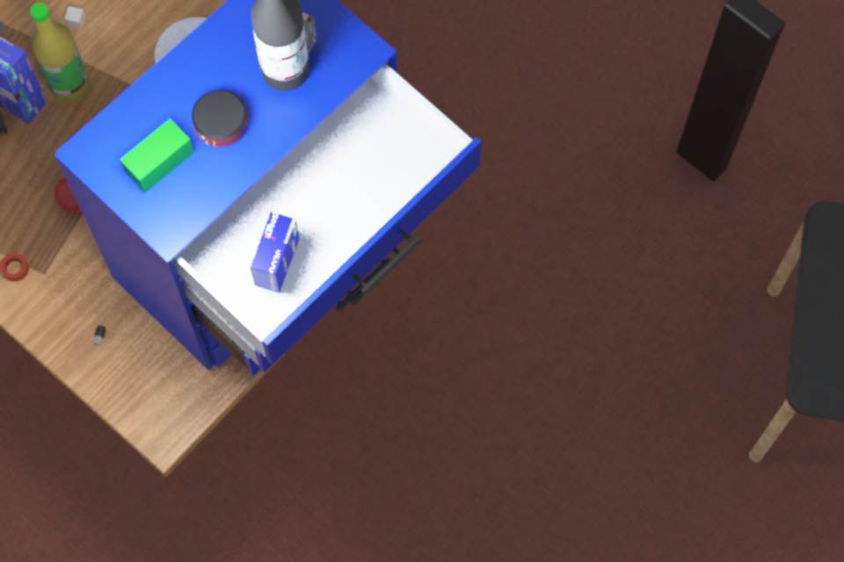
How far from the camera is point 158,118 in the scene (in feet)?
9.260

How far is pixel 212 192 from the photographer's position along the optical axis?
9.122 ft

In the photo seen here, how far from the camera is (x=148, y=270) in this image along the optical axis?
2941mm

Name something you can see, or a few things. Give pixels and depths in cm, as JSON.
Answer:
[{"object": "box", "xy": [274, 252], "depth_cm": 277.2}, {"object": "bottle", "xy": [58, 57], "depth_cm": 327.8}]

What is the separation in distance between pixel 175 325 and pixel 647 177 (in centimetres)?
134.4

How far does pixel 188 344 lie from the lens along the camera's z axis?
3.221 m

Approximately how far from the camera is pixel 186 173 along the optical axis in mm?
2791

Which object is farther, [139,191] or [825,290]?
[825,290]

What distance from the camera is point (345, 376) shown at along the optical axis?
154.29 inches

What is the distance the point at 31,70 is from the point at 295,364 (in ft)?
3.093

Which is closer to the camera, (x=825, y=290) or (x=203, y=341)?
(x=203, y=341)

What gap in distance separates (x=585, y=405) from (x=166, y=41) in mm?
1189

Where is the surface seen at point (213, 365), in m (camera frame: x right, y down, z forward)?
(-0.378, 0.154, 3.273)

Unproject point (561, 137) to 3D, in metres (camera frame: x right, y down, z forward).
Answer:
(0.317, -0.327, 4.111)

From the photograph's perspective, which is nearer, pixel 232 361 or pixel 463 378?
pixel 232 361

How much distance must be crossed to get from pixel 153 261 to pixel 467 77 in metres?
1.492

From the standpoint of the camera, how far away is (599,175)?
4079 mm

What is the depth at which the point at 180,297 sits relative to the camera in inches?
113.91
